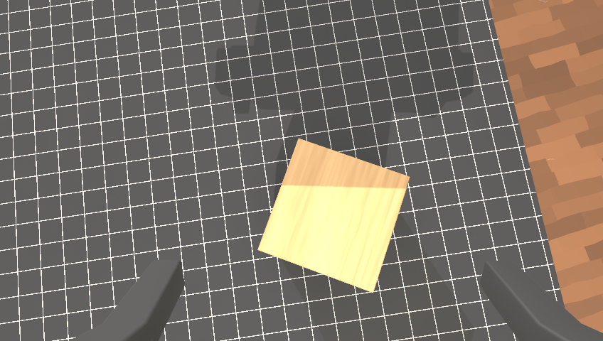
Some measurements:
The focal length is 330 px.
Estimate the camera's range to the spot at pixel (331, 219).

5.2 inches.

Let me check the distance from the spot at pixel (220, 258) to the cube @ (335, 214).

3.2 inches.

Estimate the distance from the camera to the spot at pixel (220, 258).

7.0 inches.

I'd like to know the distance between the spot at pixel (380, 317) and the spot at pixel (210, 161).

5.0 inches.

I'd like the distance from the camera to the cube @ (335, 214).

5.2 inches.

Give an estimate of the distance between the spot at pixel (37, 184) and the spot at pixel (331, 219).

6.8 inches.

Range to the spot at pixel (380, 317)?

6.8 inches.

